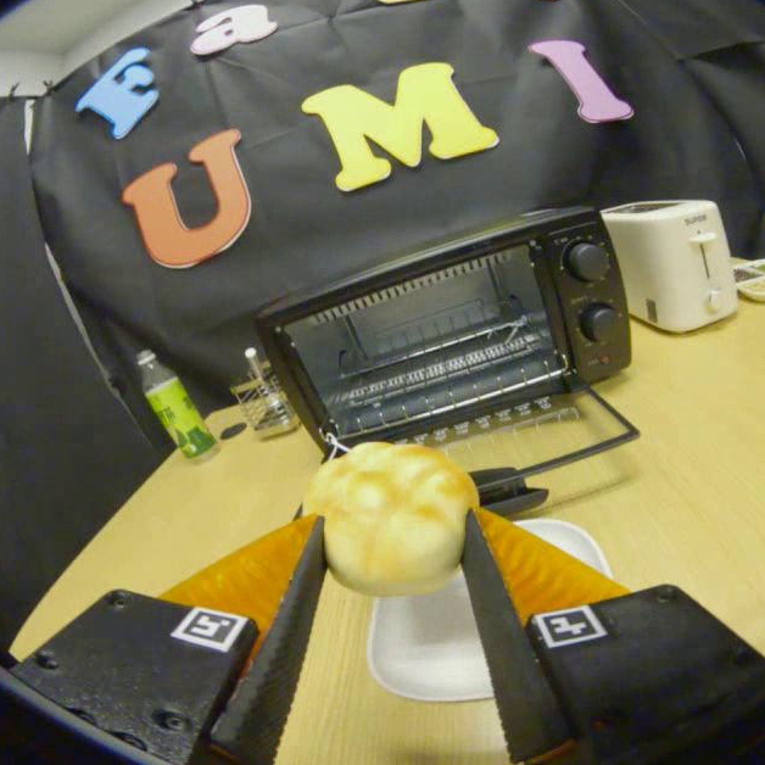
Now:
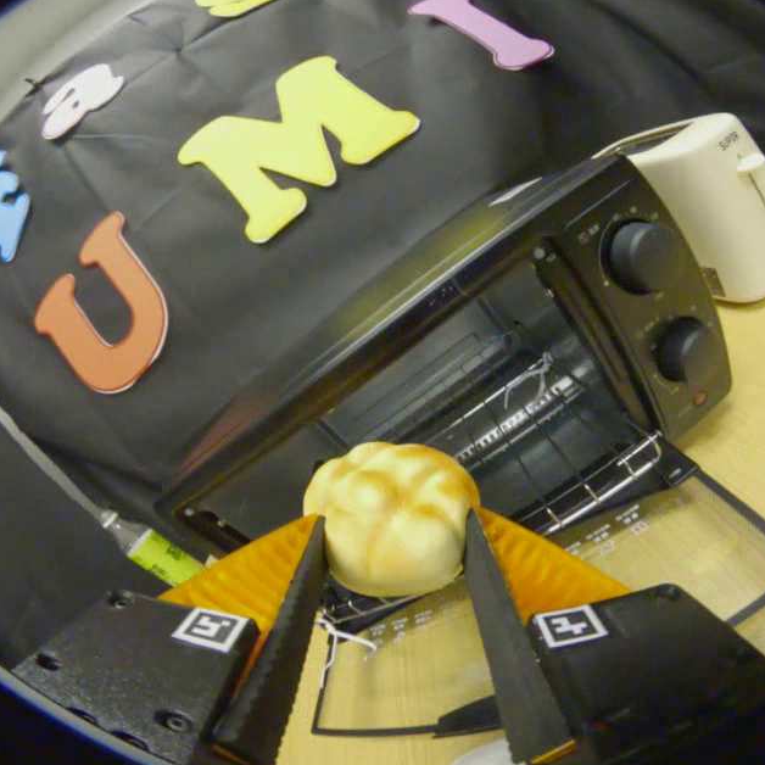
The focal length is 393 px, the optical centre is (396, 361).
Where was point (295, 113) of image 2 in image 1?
[406, 102]
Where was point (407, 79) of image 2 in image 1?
[503, 104]
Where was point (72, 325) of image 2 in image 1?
[158, 204]
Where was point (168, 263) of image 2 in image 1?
[264, 181]
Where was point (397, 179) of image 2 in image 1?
[464, 178]
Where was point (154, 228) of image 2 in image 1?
[262, 151]
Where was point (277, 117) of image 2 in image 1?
[391, 100]
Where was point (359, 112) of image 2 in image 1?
[456, 118]
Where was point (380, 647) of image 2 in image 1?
hidden
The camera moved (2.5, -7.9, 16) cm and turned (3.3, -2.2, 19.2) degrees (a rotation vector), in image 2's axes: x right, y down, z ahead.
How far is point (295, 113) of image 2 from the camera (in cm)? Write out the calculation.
Match in image 1: (406, 102)
Lens distortion: too large to triangulate
Estimated depth ~ 53.0 cm
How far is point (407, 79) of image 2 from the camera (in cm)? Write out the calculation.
Match in image 1: (503, 104)
Lens distortion: too large to triangulate
Estimated depth ~ 51.5 cm
